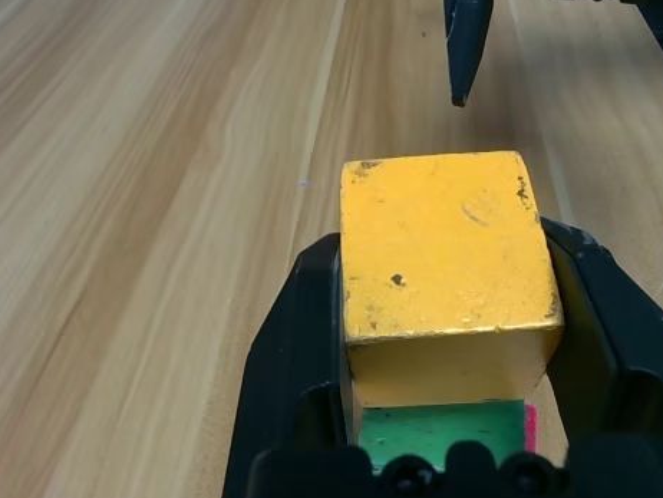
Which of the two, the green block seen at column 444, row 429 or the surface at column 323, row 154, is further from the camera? The surface at column 323, row 154 is further away.
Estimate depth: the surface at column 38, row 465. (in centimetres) I'd estimate 23.4 cm.
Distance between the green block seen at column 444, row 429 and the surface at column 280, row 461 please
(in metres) That's roughly 0.075 m.
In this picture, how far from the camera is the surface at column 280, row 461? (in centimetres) Roughly 6.5 cm from the viewpoint.
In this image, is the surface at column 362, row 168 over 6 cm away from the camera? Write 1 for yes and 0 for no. 1
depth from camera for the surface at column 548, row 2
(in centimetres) Roughly 40.5 cm.
